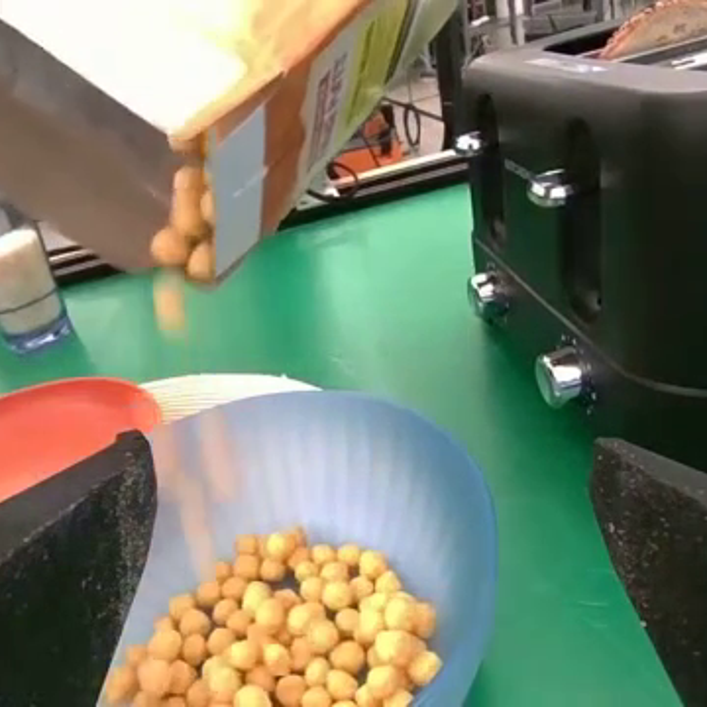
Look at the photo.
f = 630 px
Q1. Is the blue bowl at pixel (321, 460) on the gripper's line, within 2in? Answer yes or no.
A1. no

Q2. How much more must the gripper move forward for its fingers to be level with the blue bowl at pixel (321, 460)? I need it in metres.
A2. About 0.149m.

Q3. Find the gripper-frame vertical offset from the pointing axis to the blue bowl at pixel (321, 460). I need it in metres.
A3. 0.084m down.

